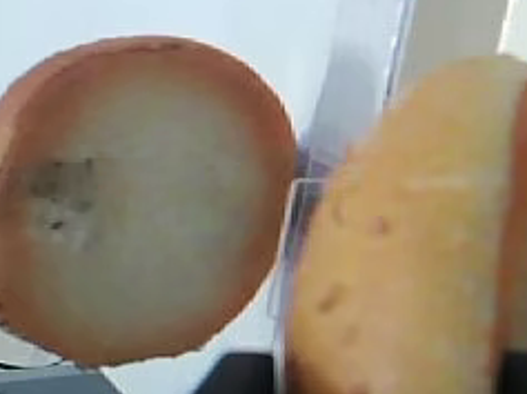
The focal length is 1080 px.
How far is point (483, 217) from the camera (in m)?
0.111
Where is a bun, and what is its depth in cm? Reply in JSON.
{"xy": [123, 194], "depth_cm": 29.2}
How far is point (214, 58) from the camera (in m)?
0.302
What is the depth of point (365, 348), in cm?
10.5
